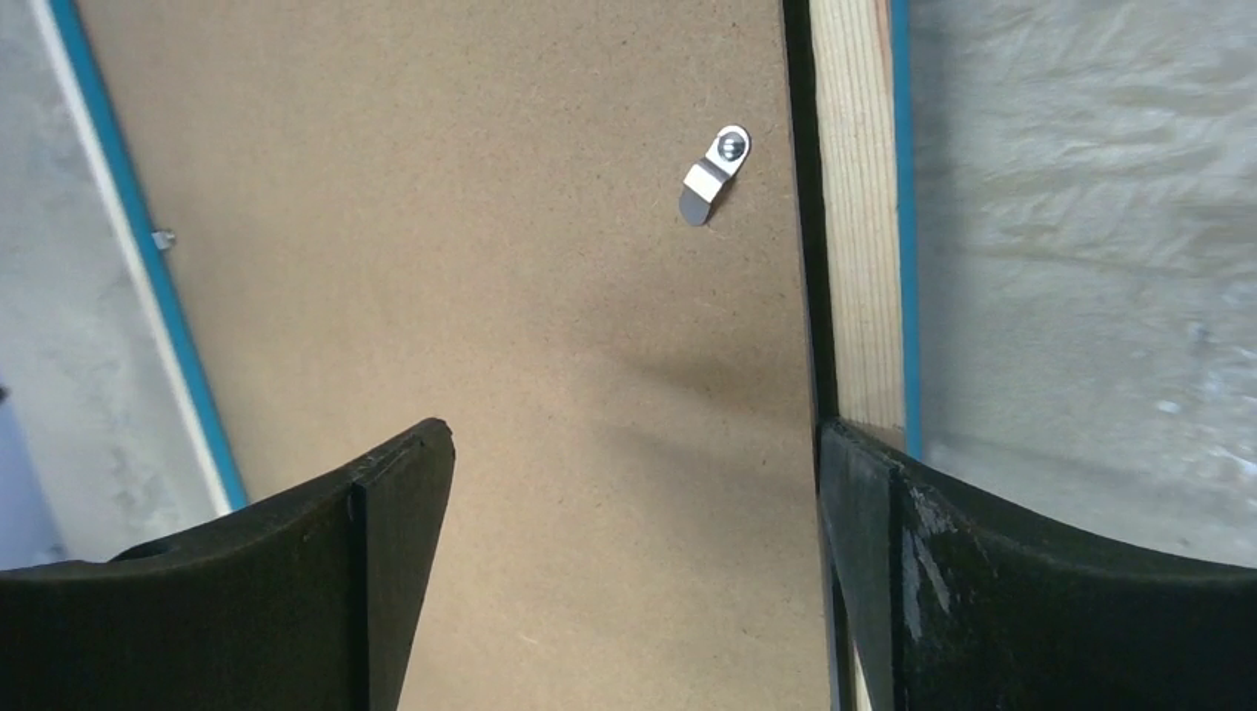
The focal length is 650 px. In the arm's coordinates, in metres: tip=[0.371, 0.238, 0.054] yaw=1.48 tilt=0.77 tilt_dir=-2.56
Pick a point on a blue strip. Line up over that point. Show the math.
Blue strip: at (116, 154)
Where the gripper would land: (682, 398)
Gap right in the image ≈ -0.301 m
Gap up in the image ≈ 0.062 m
Image right, in the arm's axes = (cos(yaw), sin(yaw)) = (cos(1.48), sin(1.48)) = (0.091, 0.996)
Image up, in the arm's axes = (-sin(yaw), cos(yaw)) = (-0.996, 0.091)
Move = gap right · image right + gap up · image up = -0.301 · (0.091, 0.996) + 0.062 · (-0.996, 0.091) = (-0.089, -0.294) m
New position = tip + move = (0.371, 0.238) + (-0.089, -0.294) = (0.282, -0.056) m
Distance to move = √((-0.089)² + (-0.294)²) = 0.307 m
Lined up before the move (within 0.02 m)? 0.307 ≥ 0.02, so no
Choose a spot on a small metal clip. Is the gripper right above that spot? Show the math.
Small metal clip: at (713, 171)
Where the gripper would land: (682, 398)
Gap right in the image ≈ 0.007 m
Gap up in the image ≈ 0.058 m
Image right, in the arm's axes = (cos(yaw), sin(yaw)) = (cos(1.48), sin(1.48)) = (0.091, 0.996)
Image up, in the arm's axes = (-sin(yaw), cos(yaw)) = (-0.996, 0.091)
Move = gap right · image right + gap up · image up = 0.007 · (0.091, 0.996) + 0.058 · (-0.996, 0.091) = (-0.057, 0.012) m
New position = tip + move = (0.371, 0.238) + (-0.057, 0.012) = (0.314, 0.250) m
Distance to move = √((-0.057)² + 0.012²) = 0.058 m
Lined up (within 0.02 m)? 0.058 ≥ 0.02, so no
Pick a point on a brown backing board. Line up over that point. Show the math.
Brown backing board: at (412, 162)
Where the gripper would land: (682, 398)
Gap right in the image ≈ -0.099 m
Gap up in the image ≈ 0.059 m
Image right, in the arm's axes = (cos(yaw), sin(yaw)) = (cos(1.48), sin(1.48)) = (0.091, 0.996)
Image up, in the arm's axes = (-sin(yaw), cos(yaw)) = (-0.996, 0.091)
Move = gap right · image right + gap up · image up = -0.099 · (0.091, 0.996) + 0.059 · (-0.996, 0.091) = (-0.068, -0.093) m
New position = tip + move = (0.371, 0.238) + (-0.068, -0.093) = (0.303, 0.145) m
Distance to move = √((-0.068)² + (-0.093)²) = 0.115 m
Lined up before the move (within 0.02 m)? 0.115 ≥ 0.02, so no
